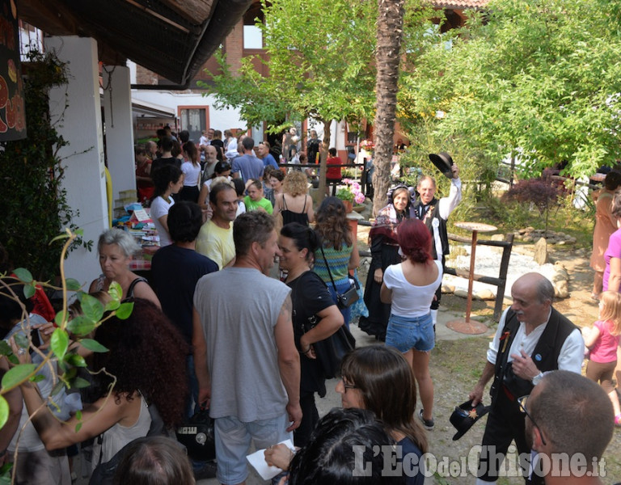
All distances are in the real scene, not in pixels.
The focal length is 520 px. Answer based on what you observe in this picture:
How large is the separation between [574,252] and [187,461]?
10595 millimetres

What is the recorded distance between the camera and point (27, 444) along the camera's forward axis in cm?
250

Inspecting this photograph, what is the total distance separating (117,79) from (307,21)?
219 inches

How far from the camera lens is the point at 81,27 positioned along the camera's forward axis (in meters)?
6.93

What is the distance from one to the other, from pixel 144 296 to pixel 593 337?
12.1 ft

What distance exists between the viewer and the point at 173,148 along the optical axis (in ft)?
31.1

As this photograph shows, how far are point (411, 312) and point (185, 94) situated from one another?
2297 centimetres

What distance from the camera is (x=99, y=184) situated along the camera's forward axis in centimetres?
570

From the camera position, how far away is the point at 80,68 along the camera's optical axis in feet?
18.3

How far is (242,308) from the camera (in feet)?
9.20

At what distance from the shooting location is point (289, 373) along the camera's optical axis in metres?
2.90

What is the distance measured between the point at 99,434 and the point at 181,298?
57.8 inches

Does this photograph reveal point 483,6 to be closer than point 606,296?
No

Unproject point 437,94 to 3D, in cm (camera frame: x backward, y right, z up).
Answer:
(-1208, 297, 344)

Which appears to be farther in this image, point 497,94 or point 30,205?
point 497,94

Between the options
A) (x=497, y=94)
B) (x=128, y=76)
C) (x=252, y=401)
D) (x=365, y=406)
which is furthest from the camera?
(x=128, y=76)

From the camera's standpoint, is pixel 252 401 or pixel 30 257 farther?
pixel 30 257

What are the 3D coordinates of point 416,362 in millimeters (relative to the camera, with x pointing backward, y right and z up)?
(-4312, 885, -999)

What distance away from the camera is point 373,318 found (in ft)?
19.3

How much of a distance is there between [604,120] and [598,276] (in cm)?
223

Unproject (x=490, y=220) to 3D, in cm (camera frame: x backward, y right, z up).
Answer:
(-1326, 460, 57)

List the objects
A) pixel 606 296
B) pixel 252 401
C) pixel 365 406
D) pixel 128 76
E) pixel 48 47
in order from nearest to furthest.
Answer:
pixel 365 406 → pixel 252 401 → pixel 606 296 → pixel 48 47 → pixel 128 76

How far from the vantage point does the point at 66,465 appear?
2699mm
